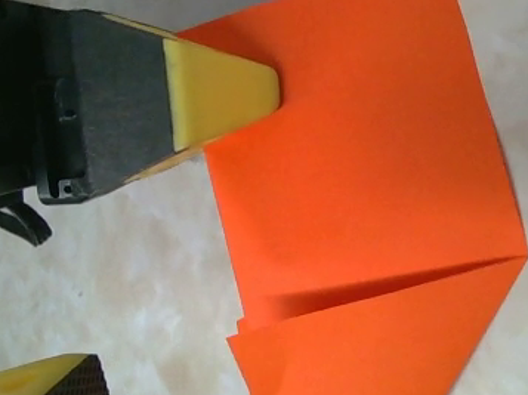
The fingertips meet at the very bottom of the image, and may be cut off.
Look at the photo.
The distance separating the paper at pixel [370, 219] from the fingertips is 94 mm.
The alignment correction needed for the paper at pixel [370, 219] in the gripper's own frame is 8 mm to the right and 24 mm down.
